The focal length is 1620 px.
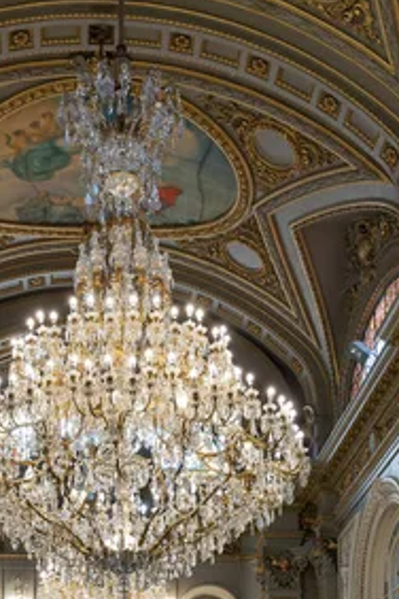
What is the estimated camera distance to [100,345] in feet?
46.0

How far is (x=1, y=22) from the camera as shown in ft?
55.9

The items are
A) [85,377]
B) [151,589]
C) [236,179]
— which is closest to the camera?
[85,377]

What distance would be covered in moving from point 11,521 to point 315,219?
7714mm

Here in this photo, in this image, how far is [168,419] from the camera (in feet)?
45.6

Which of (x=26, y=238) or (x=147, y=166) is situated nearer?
(x=147, y=166)

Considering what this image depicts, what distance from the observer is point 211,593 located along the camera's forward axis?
27.4m

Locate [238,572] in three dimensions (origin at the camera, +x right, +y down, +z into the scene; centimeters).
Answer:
(68, 466, 2752)

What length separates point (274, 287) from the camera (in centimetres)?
2352

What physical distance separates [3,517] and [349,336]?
9.08 m

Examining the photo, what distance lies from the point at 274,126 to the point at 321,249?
3.10 m

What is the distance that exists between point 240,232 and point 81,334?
8661mm

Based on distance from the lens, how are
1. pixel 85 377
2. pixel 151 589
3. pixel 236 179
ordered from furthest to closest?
pixel 236 179, pixel 151 589, pixel 85 377

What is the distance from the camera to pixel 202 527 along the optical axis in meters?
14.9

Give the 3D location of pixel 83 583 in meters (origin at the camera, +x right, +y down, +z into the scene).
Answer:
(-1.20, 2.95, 16.67)

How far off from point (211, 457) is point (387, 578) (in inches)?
295

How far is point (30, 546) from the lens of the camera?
15483 mm

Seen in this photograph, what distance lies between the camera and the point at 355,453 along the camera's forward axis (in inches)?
873

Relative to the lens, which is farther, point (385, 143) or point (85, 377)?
point (385, 143)

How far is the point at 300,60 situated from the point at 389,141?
1345mm

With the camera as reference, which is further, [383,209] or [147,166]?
[383,209]

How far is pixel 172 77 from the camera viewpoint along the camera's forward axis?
18.5m

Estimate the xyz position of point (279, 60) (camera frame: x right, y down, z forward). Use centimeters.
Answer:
(85, -255, 1750)
